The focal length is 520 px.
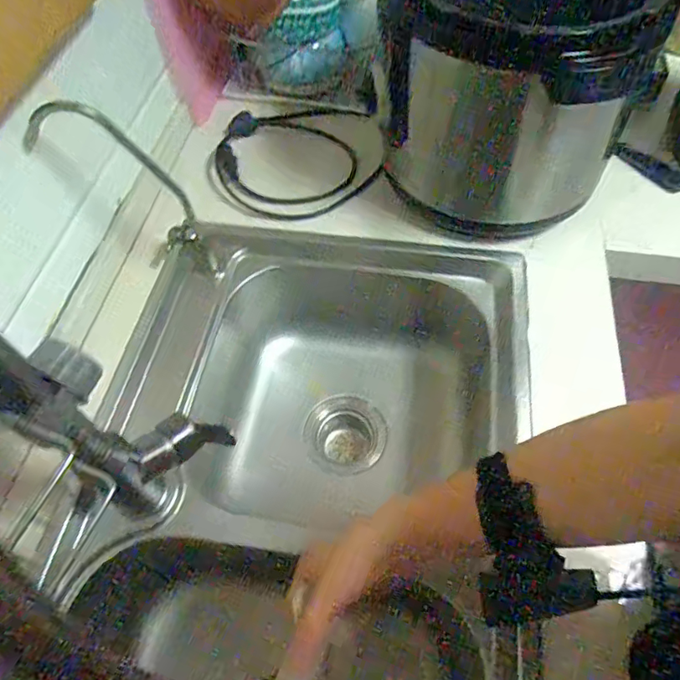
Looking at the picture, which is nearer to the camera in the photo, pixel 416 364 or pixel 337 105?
pixel 416 364

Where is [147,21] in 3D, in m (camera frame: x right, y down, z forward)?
(-0.263, -0.437, 0.713)

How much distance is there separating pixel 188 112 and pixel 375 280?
42.6 cm

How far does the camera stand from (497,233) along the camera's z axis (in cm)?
64.0

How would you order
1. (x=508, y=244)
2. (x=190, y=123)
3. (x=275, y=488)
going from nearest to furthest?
(x=508, y=244)
(x=275, y=488)
(x=190, y=123)

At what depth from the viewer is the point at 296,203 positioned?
0.69 meters

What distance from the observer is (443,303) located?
0.65 m

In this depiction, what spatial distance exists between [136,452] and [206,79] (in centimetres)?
59.3

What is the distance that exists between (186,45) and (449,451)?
680mm

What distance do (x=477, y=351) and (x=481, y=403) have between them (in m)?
0.07

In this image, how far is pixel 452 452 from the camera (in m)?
0.70

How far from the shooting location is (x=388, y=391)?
71.3 cm

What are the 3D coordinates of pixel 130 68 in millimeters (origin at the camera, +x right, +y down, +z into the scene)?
(-304, -393, 753)

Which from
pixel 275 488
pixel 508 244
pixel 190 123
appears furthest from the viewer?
pixel 190 123

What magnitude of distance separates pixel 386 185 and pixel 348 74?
23.2 centimetres

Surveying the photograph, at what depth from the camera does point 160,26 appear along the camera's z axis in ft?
2.37

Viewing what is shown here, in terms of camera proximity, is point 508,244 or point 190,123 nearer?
point 508,244

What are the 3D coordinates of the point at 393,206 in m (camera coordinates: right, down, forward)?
(0.067, -0.169, 0.658)

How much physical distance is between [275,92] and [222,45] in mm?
96

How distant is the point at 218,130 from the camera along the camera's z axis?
84.2cm

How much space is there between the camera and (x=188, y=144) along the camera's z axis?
84.6cm

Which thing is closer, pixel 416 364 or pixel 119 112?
pixel 416 364

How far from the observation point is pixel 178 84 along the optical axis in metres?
0.78
